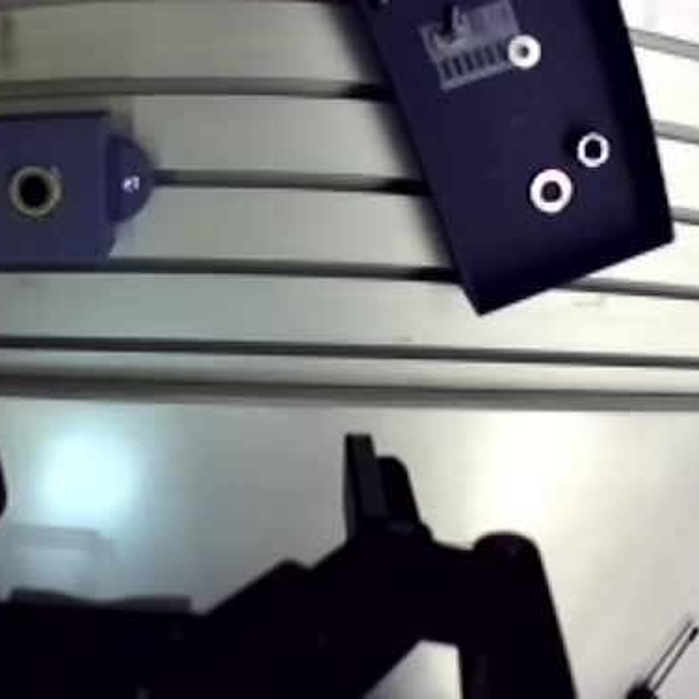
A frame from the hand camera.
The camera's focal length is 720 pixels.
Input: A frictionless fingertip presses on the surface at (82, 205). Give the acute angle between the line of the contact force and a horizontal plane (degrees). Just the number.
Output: 88
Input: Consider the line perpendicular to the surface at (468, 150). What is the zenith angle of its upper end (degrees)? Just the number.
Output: 2
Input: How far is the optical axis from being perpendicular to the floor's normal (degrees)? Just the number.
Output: 64
